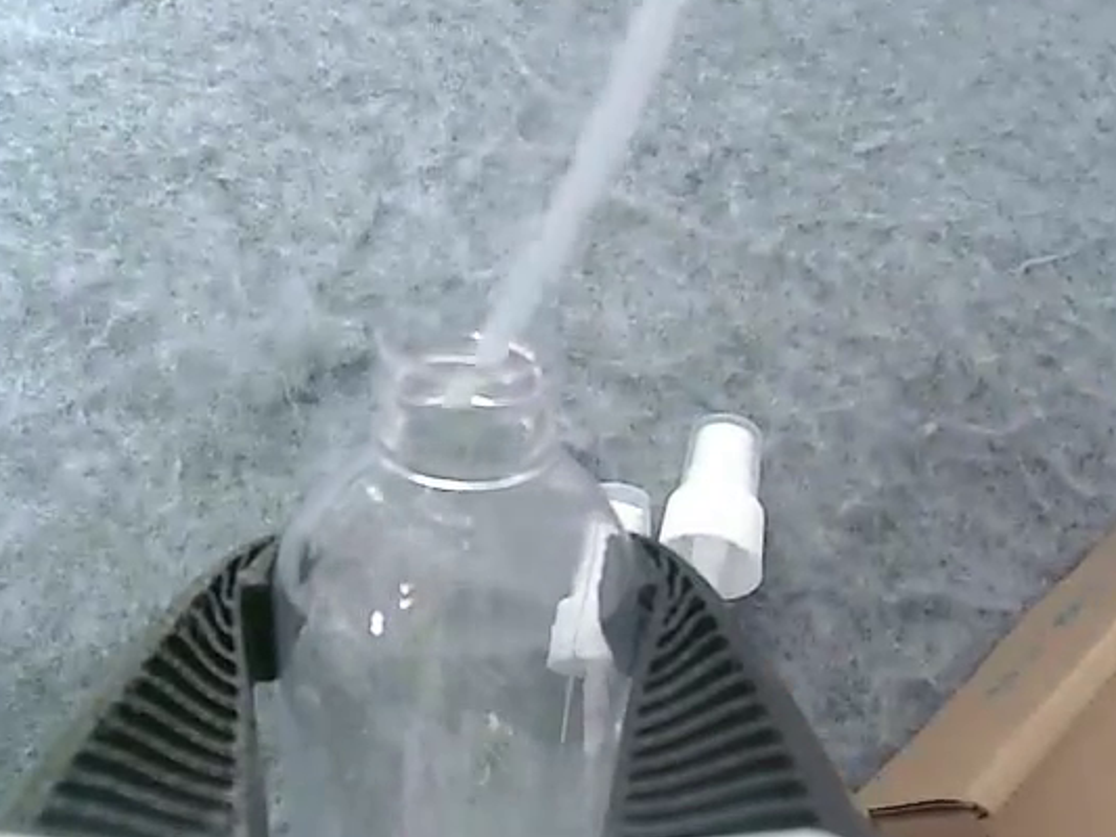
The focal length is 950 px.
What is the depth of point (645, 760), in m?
0.093
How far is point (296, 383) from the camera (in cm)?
24.6
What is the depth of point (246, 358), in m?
0.249
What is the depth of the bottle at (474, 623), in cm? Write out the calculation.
True size ≈ 4.7 cm
Endpoints: (277, 623), (635, 623)
Size in the image = 635 - 277 = 358 px
Depth = focal length * true size / size in the image = 950 * 4.7 / 358 = 12.5 cm
